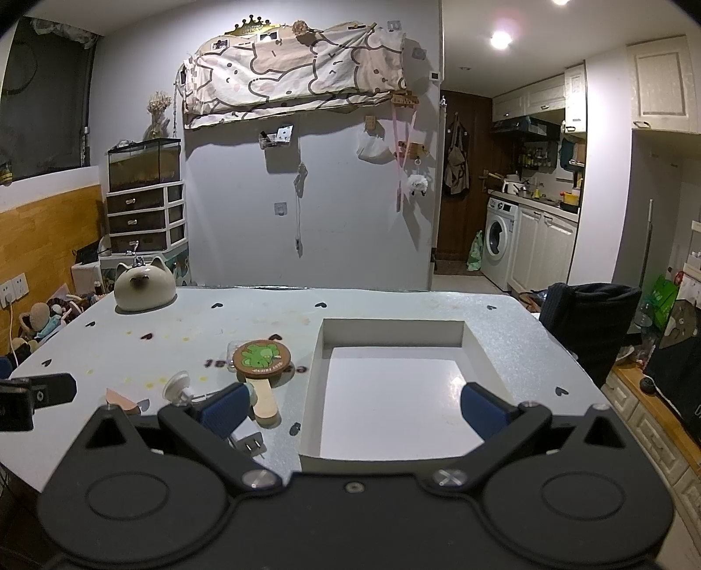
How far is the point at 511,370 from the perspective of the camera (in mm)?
523

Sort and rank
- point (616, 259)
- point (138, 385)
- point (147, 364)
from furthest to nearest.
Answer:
point (616, 259), point (147, 364), point (138, 385)

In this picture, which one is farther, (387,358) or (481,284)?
(481,284)

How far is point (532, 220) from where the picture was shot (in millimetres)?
2259

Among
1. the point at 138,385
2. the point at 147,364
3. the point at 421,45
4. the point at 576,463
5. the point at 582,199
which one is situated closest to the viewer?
the point at 576,463

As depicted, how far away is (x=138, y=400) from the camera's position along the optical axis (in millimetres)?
409

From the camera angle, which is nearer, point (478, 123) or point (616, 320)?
point (616, 320)

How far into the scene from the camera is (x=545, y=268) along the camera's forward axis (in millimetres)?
2106

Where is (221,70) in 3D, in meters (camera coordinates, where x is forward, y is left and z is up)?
(1.028, 0.580, 0.985)

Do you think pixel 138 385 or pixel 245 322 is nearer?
pixel 138 385

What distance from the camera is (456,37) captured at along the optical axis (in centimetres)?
149.4

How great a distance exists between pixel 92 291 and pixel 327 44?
4.726ft

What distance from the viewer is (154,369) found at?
1.589ft

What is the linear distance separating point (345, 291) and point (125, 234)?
103.5 cm

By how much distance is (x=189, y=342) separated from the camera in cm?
57.5

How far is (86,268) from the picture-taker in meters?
1.06

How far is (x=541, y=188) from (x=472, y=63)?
4.596 ft

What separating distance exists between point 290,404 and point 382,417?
13.3 cm

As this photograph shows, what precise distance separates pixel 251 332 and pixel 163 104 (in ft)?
3.77

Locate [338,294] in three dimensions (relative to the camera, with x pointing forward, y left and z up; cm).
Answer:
(81.3, 4.9, 2.1)

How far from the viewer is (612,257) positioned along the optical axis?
4.428ft

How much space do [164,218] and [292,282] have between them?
638 millimetres

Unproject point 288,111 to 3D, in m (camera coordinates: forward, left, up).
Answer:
(1.114, 0.277, 0.763)
